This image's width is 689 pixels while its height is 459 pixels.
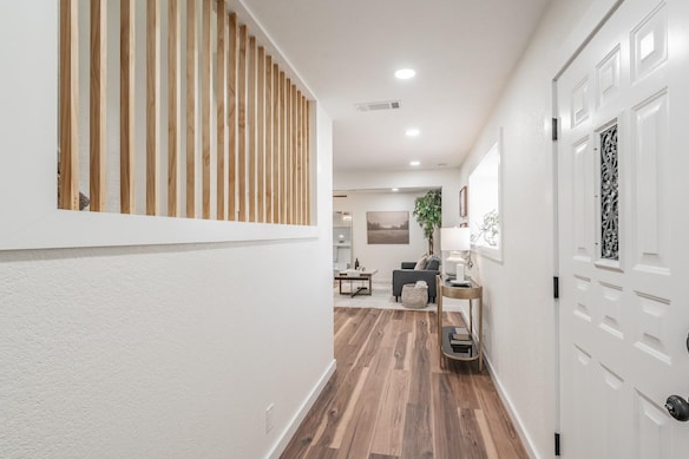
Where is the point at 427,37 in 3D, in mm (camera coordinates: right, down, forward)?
(472, -1084, 1989)

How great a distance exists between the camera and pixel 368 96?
2867mm

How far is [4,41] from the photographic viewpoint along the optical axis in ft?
2.35

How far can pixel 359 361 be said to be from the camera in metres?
3.47

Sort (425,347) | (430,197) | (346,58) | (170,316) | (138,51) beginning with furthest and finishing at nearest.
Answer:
1. (430,197)
2. (425,347)
3. (346,58)
4. (138,51)
5. (170,316)

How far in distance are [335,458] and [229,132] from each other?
1836mm

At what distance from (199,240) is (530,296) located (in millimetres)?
1785

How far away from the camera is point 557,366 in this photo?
1591 millimetres

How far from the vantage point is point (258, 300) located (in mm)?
1794

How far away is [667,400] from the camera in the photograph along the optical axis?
86 cm

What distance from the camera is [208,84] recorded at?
150 cm

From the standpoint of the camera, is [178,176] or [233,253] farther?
[233,253]

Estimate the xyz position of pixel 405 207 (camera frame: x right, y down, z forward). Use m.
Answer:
(1.59, -0.58, 9.07)

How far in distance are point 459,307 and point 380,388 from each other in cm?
328

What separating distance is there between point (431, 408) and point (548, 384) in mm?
1064

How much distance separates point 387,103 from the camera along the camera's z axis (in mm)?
3004

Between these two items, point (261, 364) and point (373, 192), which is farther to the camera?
point (373, 192)

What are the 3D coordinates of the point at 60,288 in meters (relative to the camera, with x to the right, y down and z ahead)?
(-0.65, 0.14, 0.82)

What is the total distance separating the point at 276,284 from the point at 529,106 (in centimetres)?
179

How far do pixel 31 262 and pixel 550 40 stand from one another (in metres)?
2.15

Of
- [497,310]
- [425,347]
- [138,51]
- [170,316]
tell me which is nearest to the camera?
[170,316]

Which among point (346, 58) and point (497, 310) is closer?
point (346, 58)

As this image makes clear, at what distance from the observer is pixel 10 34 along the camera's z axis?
0.73 meters
